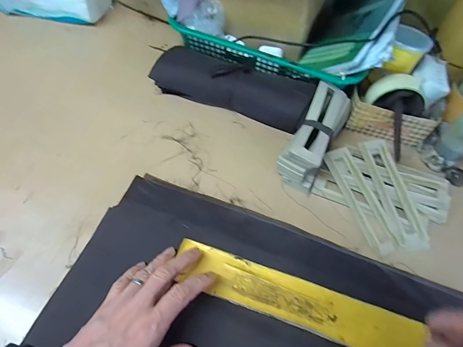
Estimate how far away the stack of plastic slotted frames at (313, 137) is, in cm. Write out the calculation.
Endpoints: (338, 88), (288, 185)
Physical size ≈ 16.2 cm
Size in pixels = √((338 - 288)² + (185 - 88)²) = 109 px
Focal length ≈ 290 px
Distance = focal length × physical size / size in pixels = 290 × 16.2 / 109 = 43.1 cm
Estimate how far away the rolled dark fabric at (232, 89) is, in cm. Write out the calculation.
Endpoints: (155, 62), (307, 110)
Physical size ≈ 26.6 cm
Size in pixels = √((307 - 155)² + (110 - 62)²) = 159 px
Distance = focal length × physical size / size in pixels = 290 × 26.6 / 159 = 48.5 cm
